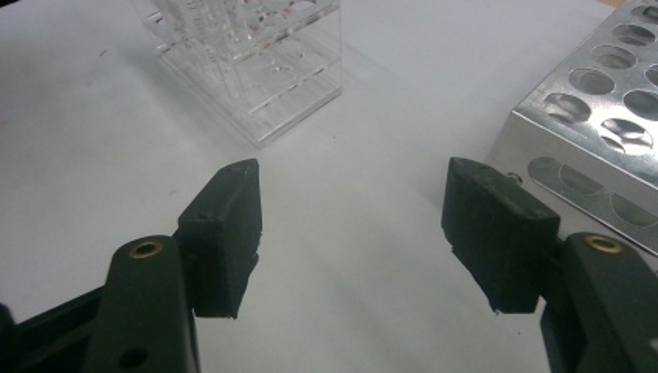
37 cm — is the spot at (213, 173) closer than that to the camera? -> Yes.
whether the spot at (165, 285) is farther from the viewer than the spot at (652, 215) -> No.
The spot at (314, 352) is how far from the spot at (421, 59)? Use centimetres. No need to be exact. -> Around 23 cm.
